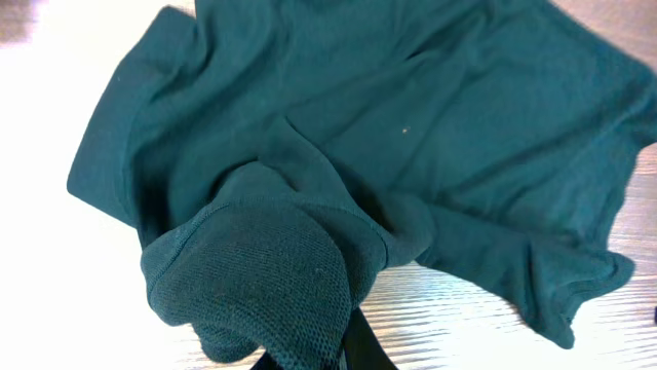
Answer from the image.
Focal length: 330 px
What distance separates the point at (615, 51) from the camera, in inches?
Roughly 14.6 inches.
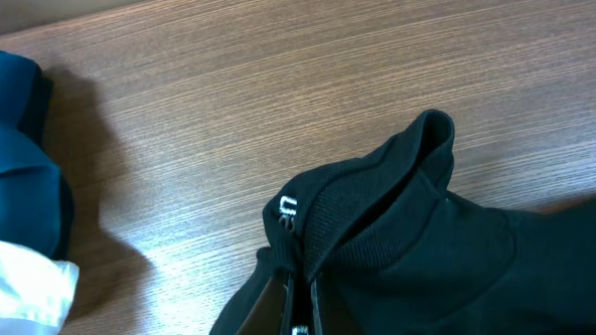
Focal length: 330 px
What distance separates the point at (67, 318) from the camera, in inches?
Roughly 9.7 inches.
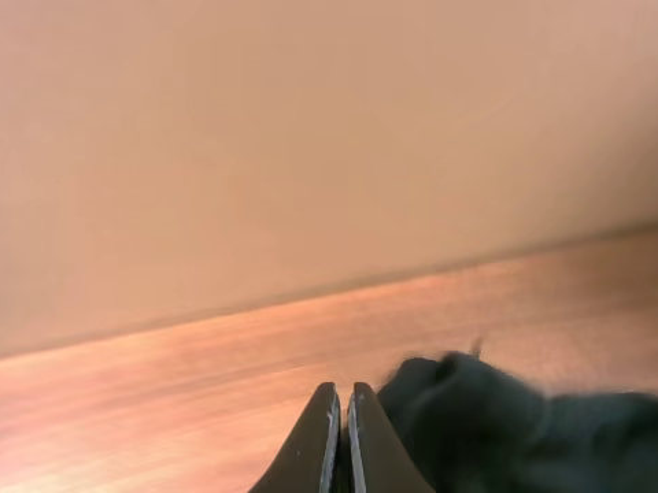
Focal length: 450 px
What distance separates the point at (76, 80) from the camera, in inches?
Roughly 13.2 inches.
